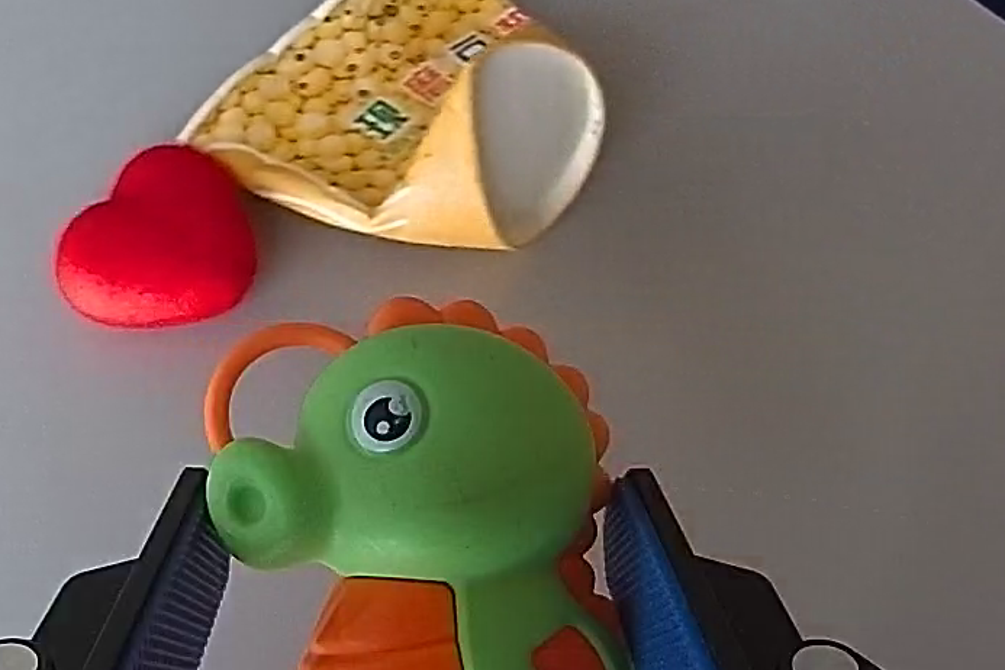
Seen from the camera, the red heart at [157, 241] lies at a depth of 19.4 cm.
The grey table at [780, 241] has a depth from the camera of 22.7 cm.
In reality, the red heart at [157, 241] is 4.6 cm wide.
